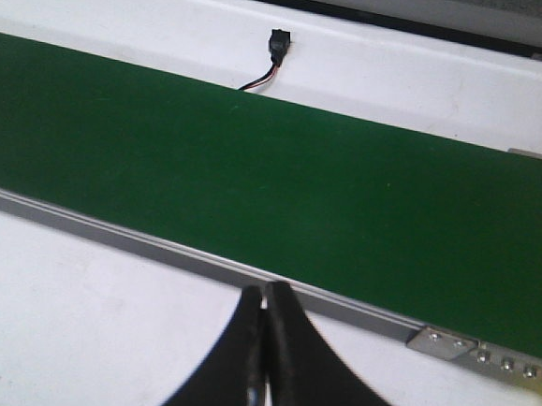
I want to know how far point (490, 280) is from the camera. Answer in cm.
I'd estimate 31.3 centimeters.
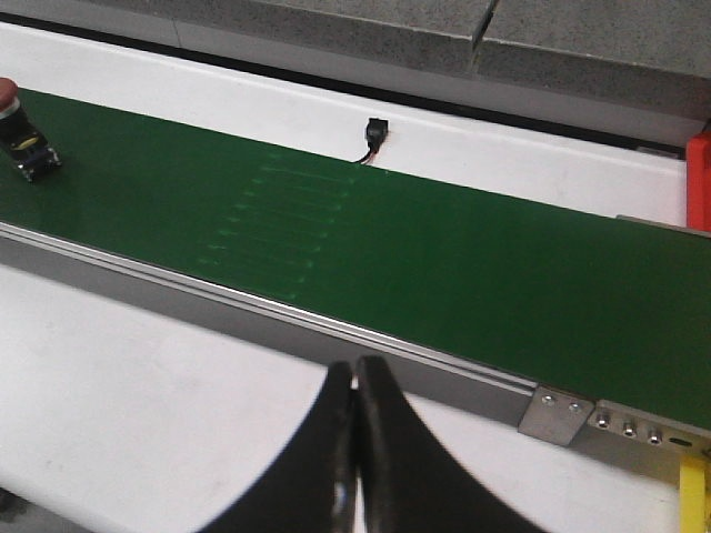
I want to know how far point (206, 285) is from the camera. Answer in cm.
I'd estimate 38.4 centimeters.
